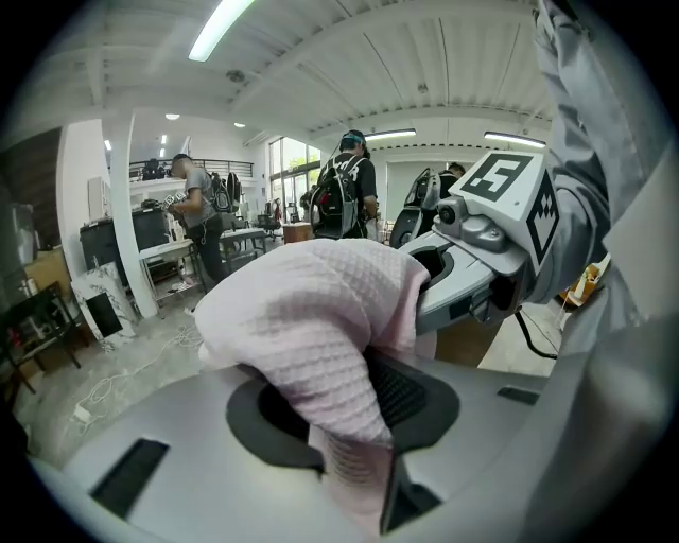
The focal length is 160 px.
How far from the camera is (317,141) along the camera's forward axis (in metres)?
3.02

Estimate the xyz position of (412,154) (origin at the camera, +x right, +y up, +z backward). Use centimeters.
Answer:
(198.9, 321.4, -357.8)

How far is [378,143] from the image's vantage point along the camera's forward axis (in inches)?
139.75

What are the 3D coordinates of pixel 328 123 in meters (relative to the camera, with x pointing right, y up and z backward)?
(-0.223, 2.966, -2.517)

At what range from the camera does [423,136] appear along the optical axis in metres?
2.77

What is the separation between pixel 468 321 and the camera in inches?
23.34

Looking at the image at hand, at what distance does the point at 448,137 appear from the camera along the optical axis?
8.391 ft

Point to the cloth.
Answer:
(318, 339)

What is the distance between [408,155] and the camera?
3.63 metres

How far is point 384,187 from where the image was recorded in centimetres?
437.5

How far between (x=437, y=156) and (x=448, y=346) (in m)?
4.75

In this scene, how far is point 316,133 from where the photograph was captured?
2792mm
